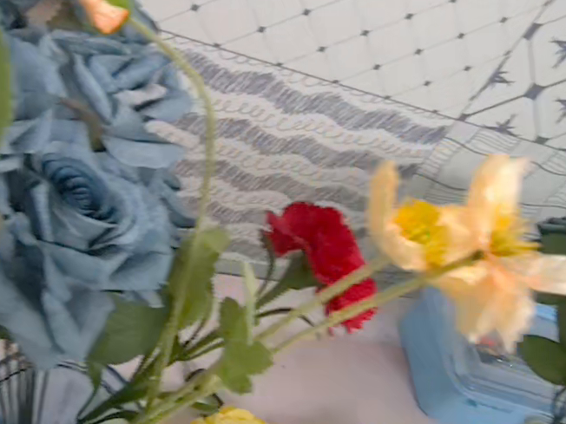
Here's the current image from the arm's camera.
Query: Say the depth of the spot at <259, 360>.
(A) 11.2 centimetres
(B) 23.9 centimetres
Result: (B) 23.9 centimetres
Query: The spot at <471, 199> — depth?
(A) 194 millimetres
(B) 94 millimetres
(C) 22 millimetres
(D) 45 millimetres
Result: (A) 194 millimetres
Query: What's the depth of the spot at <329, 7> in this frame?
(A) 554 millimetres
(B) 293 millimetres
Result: (A) 554 millimetres
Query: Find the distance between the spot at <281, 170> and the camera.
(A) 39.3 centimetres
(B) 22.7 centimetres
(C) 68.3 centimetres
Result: (C) 68.3 centimetres
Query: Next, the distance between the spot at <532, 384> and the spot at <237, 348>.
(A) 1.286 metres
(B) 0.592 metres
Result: (B) 0.592 metres
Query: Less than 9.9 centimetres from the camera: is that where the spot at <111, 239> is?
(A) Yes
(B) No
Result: (B) No
